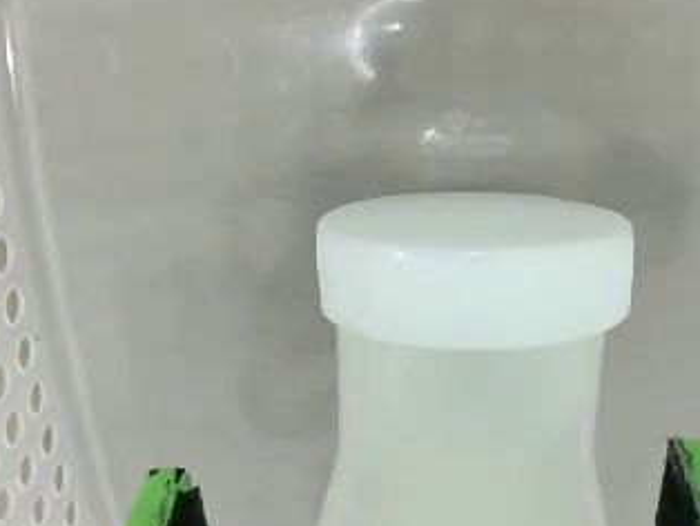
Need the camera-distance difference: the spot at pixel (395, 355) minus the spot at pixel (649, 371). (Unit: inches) Approx. -1.9 in.
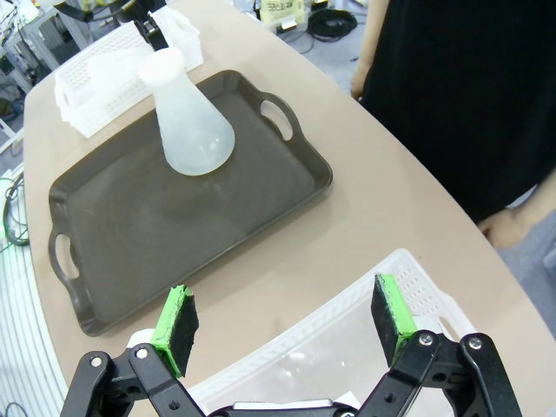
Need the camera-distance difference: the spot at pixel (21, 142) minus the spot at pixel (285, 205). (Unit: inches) Approx. 61.7 in.
